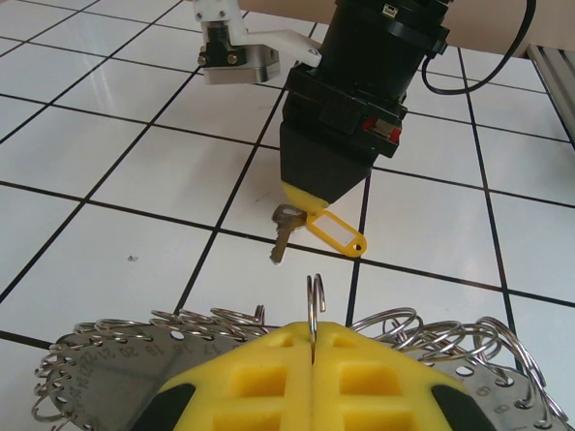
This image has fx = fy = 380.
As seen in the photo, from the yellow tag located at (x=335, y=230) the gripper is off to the left.
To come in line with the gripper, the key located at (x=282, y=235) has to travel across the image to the right.
